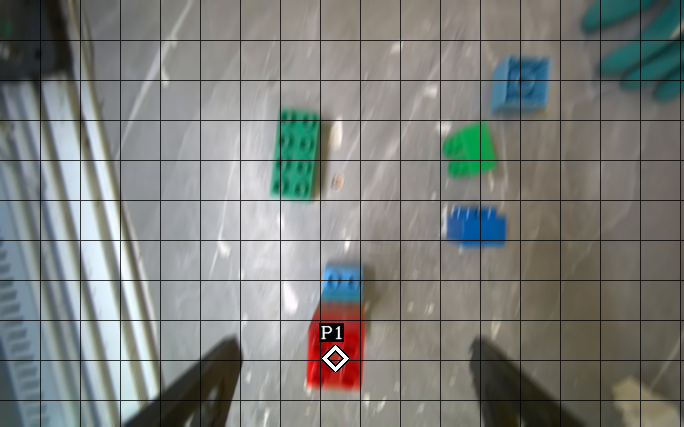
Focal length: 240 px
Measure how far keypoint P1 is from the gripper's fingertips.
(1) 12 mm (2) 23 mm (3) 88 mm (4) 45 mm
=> 4
